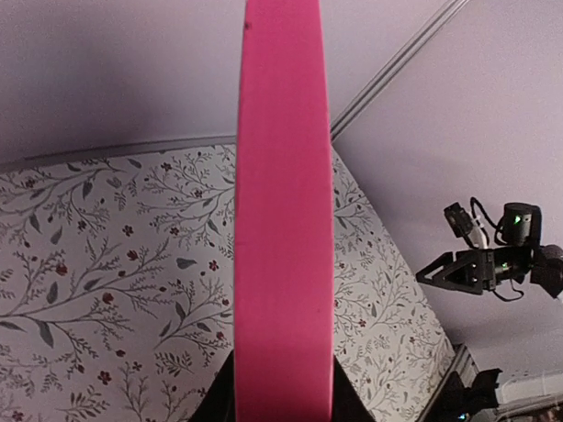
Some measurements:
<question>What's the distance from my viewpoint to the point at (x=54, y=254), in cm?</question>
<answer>34.3 cm.</answer>
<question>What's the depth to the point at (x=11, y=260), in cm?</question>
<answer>30.1 cm.</answer>
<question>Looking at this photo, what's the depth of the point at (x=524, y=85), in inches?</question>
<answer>20.3 in.</answer>
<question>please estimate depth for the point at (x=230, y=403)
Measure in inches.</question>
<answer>2.5 in.</answer>
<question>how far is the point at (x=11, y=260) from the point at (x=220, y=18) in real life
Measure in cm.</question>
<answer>43.8 cm.</answer>
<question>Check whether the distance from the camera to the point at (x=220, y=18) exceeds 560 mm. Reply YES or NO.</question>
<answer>NO.</answer>
